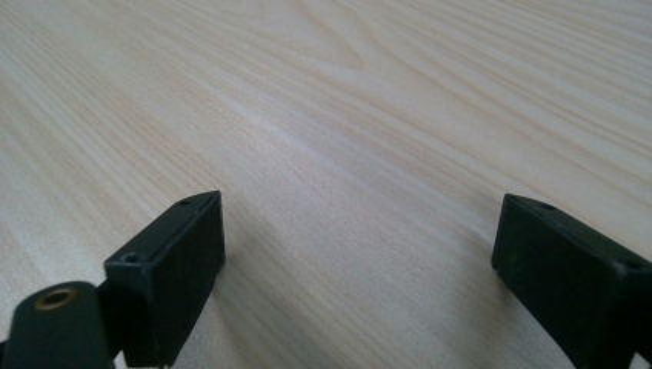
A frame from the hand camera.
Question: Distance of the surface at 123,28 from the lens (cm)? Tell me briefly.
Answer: It's roughly 15.6 cm from the lens.

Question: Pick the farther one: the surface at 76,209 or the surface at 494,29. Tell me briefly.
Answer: That would be the surface at 494,29.

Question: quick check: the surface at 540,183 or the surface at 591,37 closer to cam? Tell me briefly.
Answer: It's the surface at 540,183.

